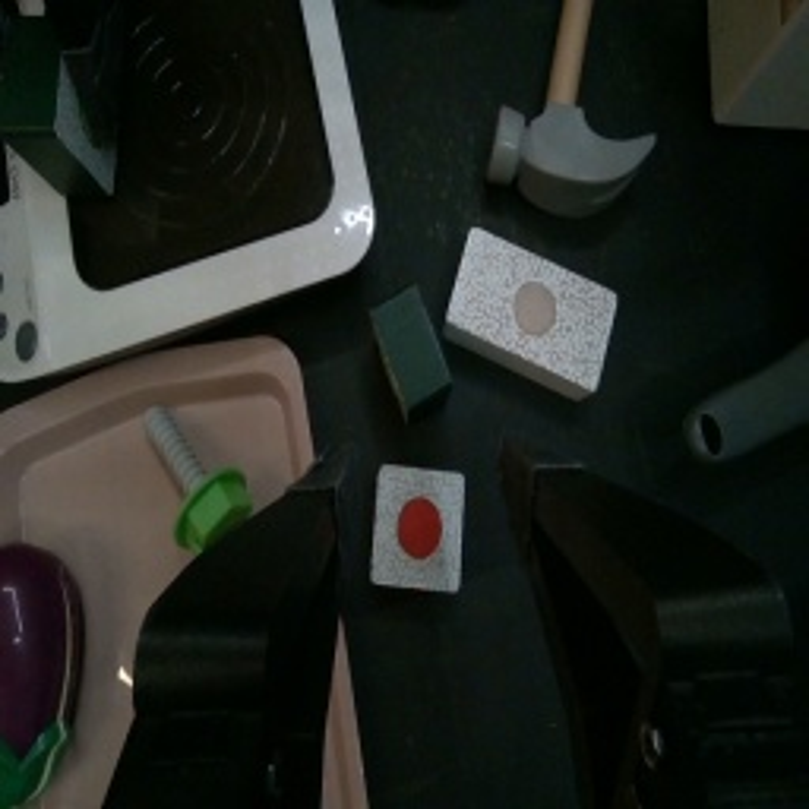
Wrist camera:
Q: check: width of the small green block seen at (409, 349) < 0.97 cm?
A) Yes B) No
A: B)
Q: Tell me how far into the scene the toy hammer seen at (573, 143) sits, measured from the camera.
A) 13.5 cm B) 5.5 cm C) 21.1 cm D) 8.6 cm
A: C)
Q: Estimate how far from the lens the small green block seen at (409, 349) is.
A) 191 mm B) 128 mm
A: A)
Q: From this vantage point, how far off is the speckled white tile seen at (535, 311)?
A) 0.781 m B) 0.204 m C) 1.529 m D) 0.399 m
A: B)
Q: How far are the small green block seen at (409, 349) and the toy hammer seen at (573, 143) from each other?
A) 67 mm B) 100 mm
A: B)
